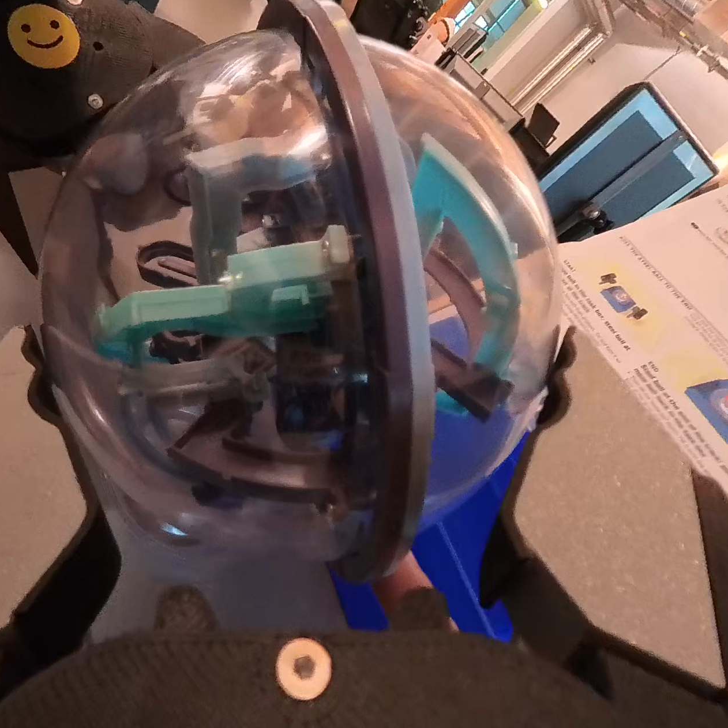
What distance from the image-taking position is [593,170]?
79.5 cm

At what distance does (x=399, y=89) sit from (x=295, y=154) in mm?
31

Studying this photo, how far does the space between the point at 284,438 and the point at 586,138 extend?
0.823 m

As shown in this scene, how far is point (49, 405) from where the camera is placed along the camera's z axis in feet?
0.292

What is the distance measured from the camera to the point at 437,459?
0.349ft

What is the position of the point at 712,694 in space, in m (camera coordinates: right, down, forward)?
(0.038, 0.037, 0.059)

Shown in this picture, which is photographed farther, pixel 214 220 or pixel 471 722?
pixel 214 220

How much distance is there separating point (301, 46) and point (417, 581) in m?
0.170

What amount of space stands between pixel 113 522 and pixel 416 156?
0.230 metres

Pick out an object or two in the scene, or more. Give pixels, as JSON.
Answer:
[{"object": "clear maze ball", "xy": [287, 305]}]

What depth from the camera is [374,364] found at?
0.085 meters

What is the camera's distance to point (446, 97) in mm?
110

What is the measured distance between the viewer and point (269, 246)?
9.3 centimetres

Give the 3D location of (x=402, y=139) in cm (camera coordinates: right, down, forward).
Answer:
(0.7, -4.8, 10.0)

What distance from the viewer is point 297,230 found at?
0.302 feet

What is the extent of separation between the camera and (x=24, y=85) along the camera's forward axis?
0.160 m
